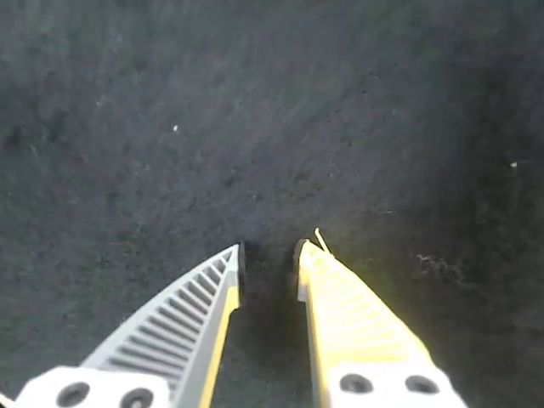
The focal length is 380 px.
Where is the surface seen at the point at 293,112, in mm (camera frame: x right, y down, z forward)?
(7, -31, 126)

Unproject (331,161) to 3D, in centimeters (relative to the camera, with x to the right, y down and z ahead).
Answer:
(2.1, -1.5, 13.0)

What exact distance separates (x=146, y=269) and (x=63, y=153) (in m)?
0.051

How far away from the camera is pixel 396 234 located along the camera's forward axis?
13.6cm

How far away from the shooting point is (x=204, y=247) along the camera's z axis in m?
0.143

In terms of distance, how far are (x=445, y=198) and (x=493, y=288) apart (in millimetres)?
40

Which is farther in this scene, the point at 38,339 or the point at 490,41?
the point at 38,339

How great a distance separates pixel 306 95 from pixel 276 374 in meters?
0.110

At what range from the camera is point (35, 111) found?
0.132 metres

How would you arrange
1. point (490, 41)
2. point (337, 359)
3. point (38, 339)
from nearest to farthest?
point (337, 359), point (490, 41), point (38, 339)

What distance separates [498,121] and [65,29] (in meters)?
0.141

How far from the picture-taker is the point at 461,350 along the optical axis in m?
0.148

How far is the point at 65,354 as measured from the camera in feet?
0.528

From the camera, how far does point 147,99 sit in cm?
12.9

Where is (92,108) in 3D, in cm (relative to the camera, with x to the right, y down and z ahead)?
(-6.1, -3.3, 13.1)

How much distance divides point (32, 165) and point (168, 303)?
79 millimetres

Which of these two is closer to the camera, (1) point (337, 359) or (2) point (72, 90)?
(1) point (337, 359)

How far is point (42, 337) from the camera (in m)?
0.159

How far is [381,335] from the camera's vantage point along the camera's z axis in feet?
0.290

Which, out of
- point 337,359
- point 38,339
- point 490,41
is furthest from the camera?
point 38,339

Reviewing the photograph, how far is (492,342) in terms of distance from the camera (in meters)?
0.147

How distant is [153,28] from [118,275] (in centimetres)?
9.0
